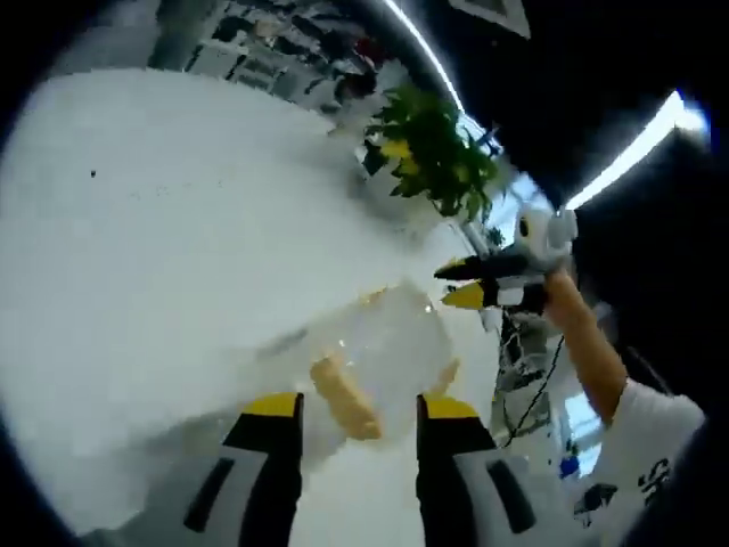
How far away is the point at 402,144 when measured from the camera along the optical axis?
0.404m

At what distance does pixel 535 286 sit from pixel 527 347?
2.613 metres

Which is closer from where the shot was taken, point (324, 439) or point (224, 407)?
point (224, 407)

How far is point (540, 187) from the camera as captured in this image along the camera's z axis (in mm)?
3659

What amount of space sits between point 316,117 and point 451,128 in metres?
0.636

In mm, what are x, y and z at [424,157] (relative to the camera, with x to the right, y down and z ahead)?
(127, -250, 425)

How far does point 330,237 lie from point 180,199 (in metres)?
0.223

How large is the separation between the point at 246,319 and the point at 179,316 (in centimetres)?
6.2

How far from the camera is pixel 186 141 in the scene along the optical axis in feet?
0.778

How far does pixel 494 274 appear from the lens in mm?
276

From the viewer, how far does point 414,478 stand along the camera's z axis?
210mm

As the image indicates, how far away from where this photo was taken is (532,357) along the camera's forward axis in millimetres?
2147

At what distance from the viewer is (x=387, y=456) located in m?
0.208

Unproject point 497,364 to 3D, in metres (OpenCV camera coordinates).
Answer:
(0.437, 0.261, 0.650)

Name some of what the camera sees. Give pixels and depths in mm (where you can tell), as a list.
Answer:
- white worktop (160, 228): 163 mm
- leafy potted plant (433, 148): 412 mm
- clear plastic food container (382, 359)

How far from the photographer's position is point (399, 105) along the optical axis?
0.405 meters

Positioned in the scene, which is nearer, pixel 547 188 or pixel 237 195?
pixel 237 195

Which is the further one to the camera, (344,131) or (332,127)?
(332,127)
